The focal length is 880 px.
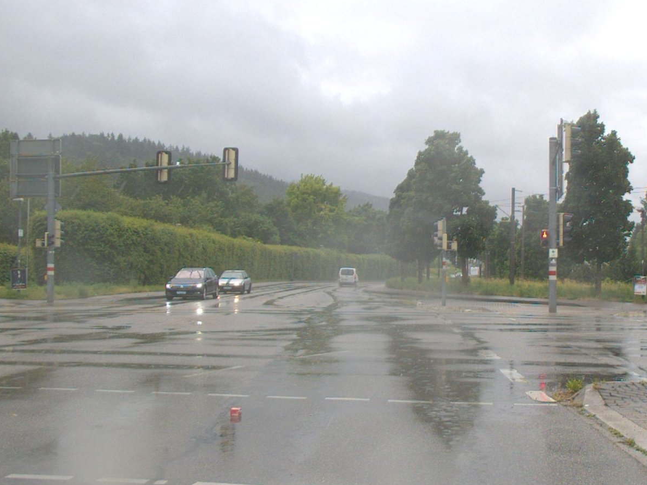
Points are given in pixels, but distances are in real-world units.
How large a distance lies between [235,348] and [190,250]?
48.1 metres

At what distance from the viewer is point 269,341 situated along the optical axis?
1727 centimetres

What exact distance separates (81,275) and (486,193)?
79.9 ft

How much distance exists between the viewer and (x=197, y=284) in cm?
4230

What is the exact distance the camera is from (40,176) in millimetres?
39640

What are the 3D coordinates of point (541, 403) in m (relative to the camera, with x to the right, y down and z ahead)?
(2.39, 1.70, 9.52)

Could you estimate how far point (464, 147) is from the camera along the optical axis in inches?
2081

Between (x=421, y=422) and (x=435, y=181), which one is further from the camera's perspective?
(x=435, y=181)

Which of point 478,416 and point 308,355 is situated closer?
point 478,416

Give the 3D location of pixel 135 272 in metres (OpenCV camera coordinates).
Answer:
(-11.00, 1.71, 52.74)

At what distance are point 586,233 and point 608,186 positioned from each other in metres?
2.57

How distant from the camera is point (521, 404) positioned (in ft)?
31.1

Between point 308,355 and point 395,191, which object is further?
point 395,191

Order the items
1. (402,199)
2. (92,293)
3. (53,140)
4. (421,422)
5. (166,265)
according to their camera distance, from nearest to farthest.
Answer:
(421,422)
(53,140)
(92,293)
(166,265)
(402,199)

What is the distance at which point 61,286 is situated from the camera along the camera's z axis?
44796 mm

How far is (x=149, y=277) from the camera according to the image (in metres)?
54.9

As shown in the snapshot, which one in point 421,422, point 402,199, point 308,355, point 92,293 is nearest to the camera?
point 421,422

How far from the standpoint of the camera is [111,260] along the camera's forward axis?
50.8m

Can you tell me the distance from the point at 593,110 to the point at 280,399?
3802 cm

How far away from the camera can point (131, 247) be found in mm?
52292

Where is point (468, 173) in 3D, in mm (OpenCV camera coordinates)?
(8654, -3960, 52292)

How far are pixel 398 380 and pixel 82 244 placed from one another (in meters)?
40.3

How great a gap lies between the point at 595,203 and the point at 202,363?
34952 mm
